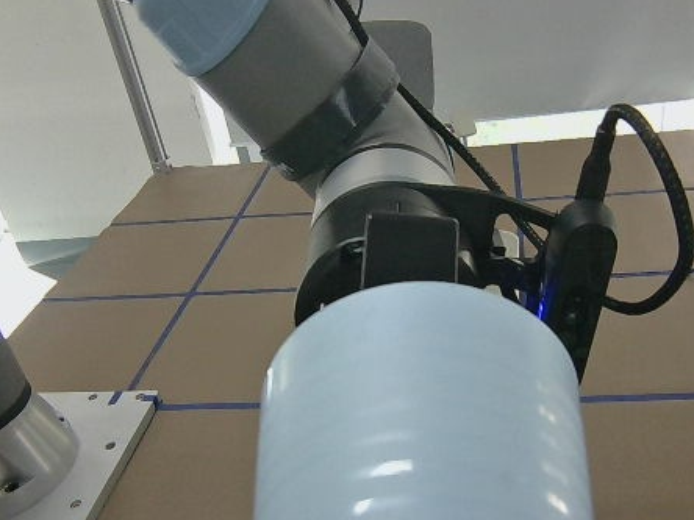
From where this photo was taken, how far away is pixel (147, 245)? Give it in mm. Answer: It's 1241 millimetres away.
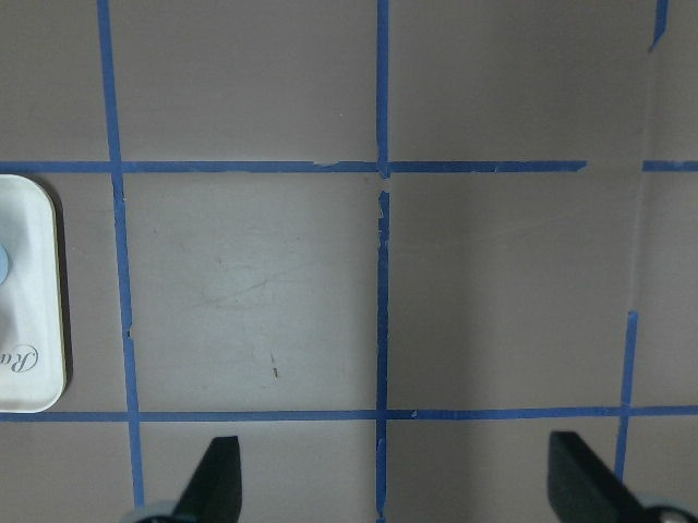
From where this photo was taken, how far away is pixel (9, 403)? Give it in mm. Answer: It's 486 millimetres away.
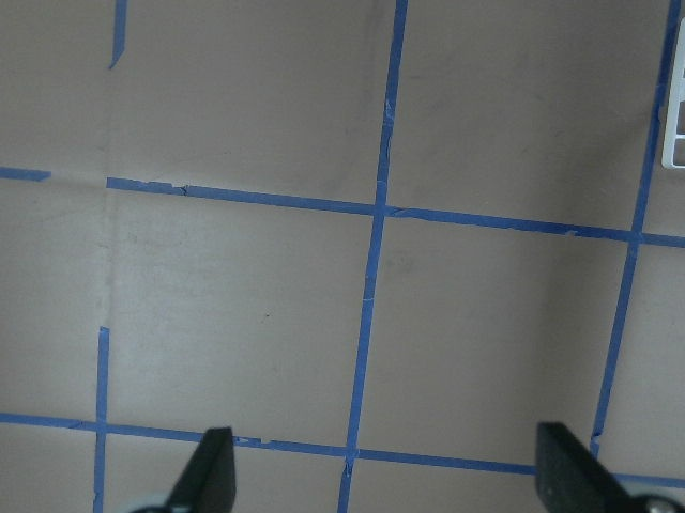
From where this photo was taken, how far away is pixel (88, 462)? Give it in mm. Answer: It's 493 millimetres away.
